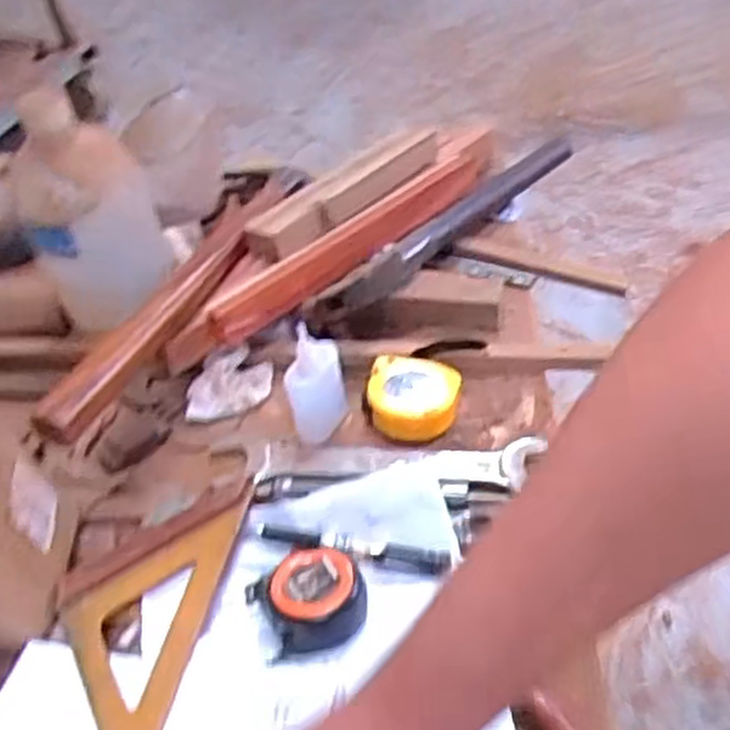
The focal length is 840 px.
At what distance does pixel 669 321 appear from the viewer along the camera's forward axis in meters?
0.30

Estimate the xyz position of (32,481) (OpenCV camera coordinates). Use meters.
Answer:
(-0.201, 0.071, 0.522)

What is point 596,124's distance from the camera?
206.7 centimetres

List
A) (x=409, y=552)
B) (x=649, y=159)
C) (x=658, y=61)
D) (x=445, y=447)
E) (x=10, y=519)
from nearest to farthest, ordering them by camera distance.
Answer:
(x=10, y=519)
(x=409, y=552)
(x=445, y=447)
(x=649, y=159)
(x=658, y=61)

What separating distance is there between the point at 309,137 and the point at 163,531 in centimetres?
176.7

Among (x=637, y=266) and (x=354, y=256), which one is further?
(x=637, y=266)

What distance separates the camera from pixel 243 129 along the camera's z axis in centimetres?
215.2

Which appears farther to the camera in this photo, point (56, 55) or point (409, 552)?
point (56, 55)

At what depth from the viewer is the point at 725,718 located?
1.11 m

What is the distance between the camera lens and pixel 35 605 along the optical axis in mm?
533

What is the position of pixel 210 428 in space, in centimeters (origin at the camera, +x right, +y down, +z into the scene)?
(-11.8, 4.9, 65.4)

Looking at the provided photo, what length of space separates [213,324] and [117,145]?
6.55 inches

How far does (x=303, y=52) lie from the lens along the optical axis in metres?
2.34

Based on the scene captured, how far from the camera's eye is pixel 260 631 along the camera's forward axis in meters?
0.53

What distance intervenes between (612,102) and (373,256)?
1650 millimetres

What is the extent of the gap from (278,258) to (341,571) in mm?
276

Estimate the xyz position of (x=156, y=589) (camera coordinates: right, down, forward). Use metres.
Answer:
(-0.132, 0.143, 0.540)

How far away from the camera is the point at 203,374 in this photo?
0.67 metres

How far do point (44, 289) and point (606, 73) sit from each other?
1.92 metres

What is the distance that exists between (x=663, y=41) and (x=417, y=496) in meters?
2.15

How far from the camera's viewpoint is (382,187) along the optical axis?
0.73 meters

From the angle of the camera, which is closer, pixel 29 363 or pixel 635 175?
pixel 29 363

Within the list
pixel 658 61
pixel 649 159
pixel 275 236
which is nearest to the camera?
pixel 275 236
